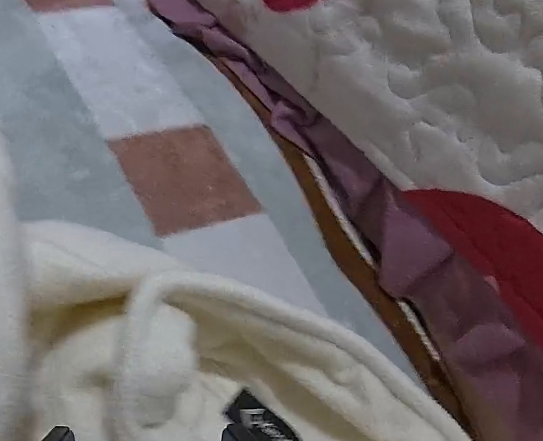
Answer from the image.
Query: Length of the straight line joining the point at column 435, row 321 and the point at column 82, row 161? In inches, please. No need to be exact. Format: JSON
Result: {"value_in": 8}
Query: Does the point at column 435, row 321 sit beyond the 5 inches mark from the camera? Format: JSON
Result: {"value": true}
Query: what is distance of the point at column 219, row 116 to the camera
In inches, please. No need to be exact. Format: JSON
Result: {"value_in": 13}
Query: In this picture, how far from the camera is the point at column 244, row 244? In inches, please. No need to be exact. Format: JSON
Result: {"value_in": 11}
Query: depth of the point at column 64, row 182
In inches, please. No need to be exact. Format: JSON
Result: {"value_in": 10}
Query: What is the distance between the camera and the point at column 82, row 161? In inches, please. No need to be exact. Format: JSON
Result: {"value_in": 11}
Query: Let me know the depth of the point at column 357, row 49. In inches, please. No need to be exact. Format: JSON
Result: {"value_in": 11}
